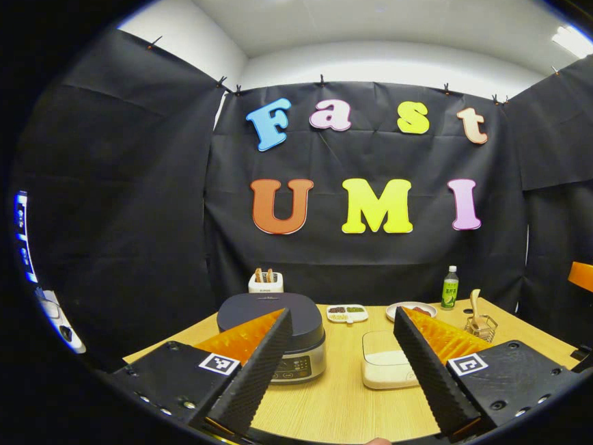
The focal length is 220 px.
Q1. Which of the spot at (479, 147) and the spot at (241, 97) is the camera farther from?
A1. spot at (241, 97)

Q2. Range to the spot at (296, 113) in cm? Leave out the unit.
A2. 106.8

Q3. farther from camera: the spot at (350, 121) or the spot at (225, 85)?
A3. spot at (225, 85)

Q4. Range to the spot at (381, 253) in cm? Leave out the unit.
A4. 91.6

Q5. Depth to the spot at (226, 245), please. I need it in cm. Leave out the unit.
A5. 108.0

